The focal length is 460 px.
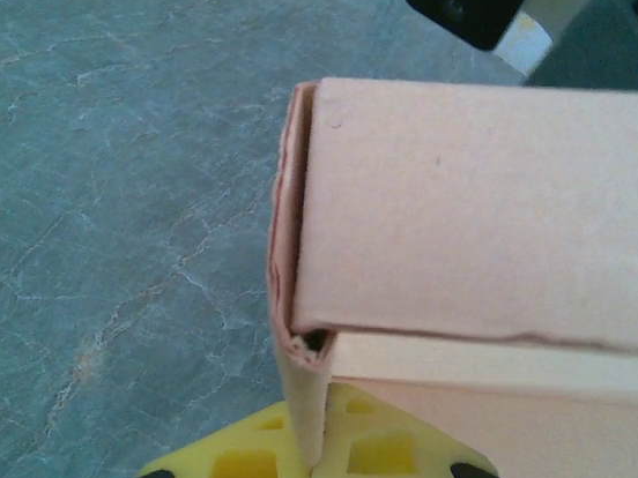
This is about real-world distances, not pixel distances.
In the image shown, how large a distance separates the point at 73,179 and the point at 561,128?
0.837ft

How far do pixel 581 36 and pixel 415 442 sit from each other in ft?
0.281

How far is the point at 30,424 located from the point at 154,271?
8.5 centimetres

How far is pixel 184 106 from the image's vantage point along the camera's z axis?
31.9 cm

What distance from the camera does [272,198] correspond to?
28.9cm

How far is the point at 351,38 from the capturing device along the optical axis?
0.471 metres

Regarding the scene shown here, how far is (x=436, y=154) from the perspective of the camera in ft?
0.183

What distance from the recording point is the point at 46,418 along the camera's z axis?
0.563 feet

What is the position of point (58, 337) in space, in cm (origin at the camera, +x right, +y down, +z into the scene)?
(-11.3, 4.3, 19.2)

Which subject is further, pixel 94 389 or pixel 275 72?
pixel 275 72

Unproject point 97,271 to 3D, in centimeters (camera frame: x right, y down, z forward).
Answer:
(-10.8, 1.6, 21.8)

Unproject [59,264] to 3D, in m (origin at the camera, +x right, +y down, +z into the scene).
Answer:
(-0.125, 0.012, 0.214)

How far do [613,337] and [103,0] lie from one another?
44.4cm

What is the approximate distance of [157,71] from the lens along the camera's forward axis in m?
0.337

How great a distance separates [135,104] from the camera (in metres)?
0.305

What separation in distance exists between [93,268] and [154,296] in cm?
3.3

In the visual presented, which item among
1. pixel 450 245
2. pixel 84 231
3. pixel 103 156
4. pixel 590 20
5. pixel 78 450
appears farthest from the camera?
pixel 103 156

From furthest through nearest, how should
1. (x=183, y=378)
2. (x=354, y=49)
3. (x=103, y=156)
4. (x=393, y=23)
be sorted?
1. (x=393, y=23)
2. (x=354, y=49)
3. (x=103, y=156)
4. (x=183, y=378)

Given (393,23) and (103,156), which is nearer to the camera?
(103,156)

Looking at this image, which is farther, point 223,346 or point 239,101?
point 239,101

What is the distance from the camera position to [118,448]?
0.173m

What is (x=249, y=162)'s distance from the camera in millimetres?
302

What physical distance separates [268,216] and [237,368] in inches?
3.96
